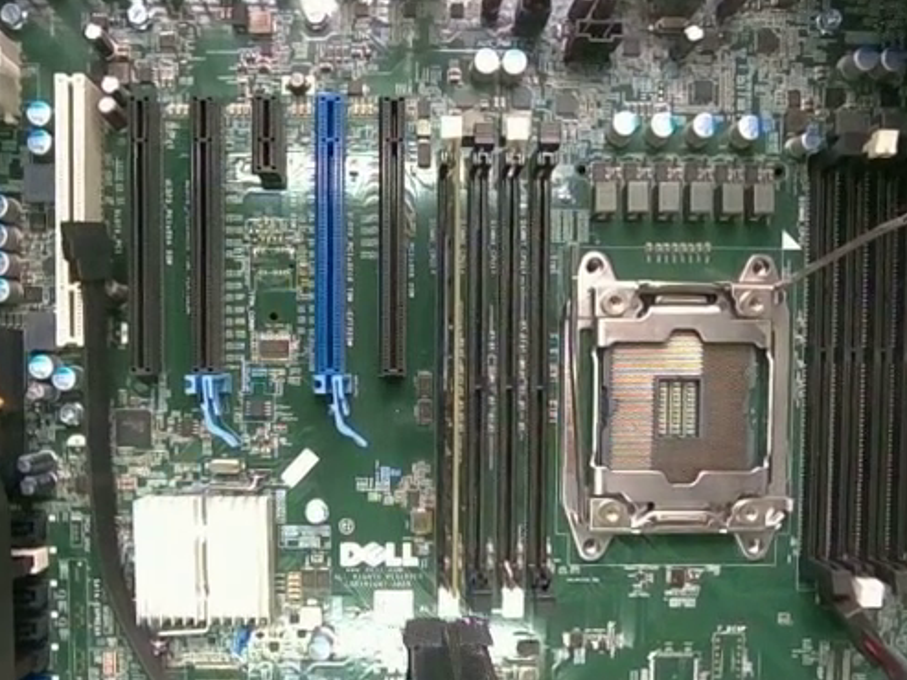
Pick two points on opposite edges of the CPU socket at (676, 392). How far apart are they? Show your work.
True size: about 8.4 cm
Edge pixels: (676, 282), (676, 532)
Apparent size = 532 - 282 = 250 px
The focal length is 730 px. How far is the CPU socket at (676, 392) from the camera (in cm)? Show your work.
Depth = focal length * true size / apparent size = 730 * 8.4 / 250 = 24.5 cm
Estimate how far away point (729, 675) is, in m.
0.251
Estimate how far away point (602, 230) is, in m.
0.245
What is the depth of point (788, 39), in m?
0.244
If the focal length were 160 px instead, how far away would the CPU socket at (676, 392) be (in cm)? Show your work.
Depth = focal length * true size / apparent size = 160 * 8.4 / 250 = 5.4 cm
